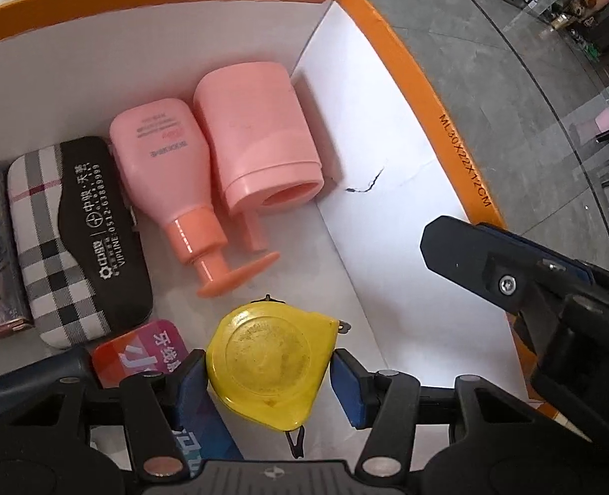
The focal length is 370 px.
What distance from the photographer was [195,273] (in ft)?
0.63

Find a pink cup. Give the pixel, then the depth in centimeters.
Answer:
(257, 126), 17.2 centimeters

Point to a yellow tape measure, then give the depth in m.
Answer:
(267, 361), 0.139 m

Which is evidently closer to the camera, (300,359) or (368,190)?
(300,359)

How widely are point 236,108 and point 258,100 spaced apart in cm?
1.2

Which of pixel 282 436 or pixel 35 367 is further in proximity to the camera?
pixel 282 436

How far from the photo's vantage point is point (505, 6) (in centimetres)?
190.2

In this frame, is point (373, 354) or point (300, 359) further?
point (373, 354)

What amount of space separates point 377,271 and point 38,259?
0.571ft

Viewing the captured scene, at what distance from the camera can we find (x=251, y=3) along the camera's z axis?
0.14 meters

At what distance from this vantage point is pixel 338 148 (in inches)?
7.70

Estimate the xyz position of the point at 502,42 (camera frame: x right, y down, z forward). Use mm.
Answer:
(1049, -1074, 1527)

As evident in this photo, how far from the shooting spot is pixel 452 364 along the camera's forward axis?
0.17 metres

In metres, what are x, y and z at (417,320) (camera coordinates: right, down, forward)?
(0.059, 0.037, 0.184)

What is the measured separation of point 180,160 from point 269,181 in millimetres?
43

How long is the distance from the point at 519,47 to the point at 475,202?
223.3cm

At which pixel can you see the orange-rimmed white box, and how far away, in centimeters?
[397,51], 14.2 centimeters

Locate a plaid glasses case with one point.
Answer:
[73, 236]

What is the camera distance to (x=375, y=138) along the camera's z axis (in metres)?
0.17

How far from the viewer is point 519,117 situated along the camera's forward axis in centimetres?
127.5

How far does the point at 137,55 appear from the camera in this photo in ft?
0.45

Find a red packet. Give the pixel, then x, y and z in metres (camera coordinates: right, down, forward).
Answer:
(143, 356), at (-0.073, 0.049, 0.152)

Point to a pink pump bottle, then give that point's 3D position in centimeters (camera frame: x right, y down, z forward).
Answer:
(157,156), at (-6.7, -4.3, 16.0)
